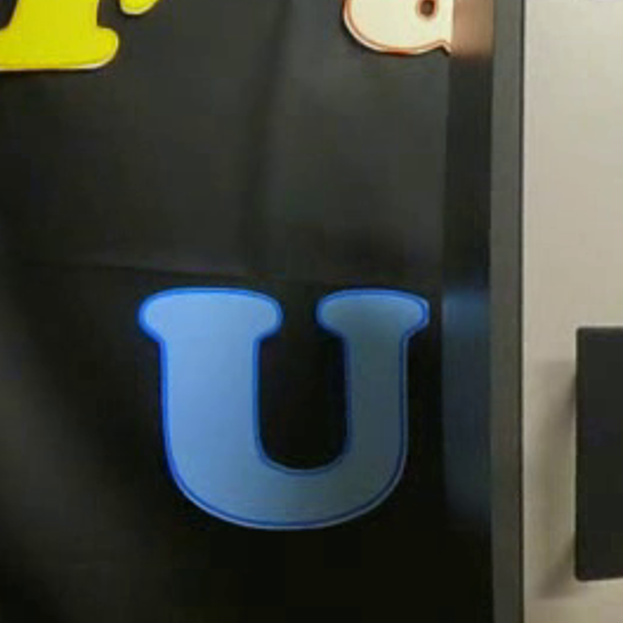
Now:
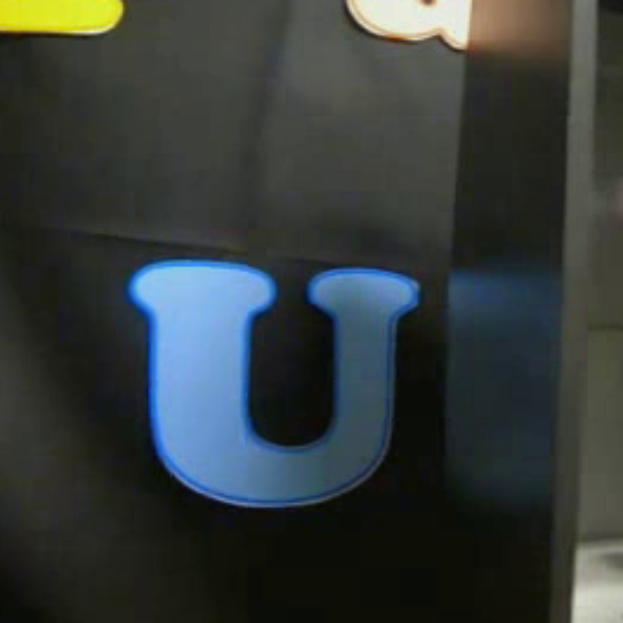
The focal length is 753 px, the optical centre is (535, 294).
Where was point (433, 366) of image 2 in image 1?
[434, 384]
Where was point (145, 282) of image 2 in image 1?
[153, 309]
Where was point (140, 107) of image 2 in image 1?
[144, 138]
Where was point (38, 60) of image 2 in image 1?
[45, 97]
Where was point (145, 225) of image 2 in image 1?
[153, 254]
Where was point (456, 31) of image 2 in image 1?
[451, 41]
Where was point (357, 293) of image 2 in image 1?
[366, 314]
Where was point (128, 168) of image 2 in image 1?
[135, 199]
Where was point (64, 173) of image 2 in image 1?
[72, 206]
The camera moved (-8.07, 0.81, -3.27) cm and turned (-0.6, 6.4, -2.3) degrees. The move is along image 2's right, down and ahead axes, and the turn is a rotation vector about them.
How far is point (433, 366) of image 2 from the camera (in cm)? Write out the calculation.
In image 1: (434, 384)
Lens distortion: too large to triangulate
Estimated depth ≈ 87.9 cm
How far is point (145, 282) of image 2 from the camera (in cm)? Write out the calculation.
In image 1: (153, 309)
Lens distortion: too large to triangulate
Estimated depth ≈ 74.4 cm
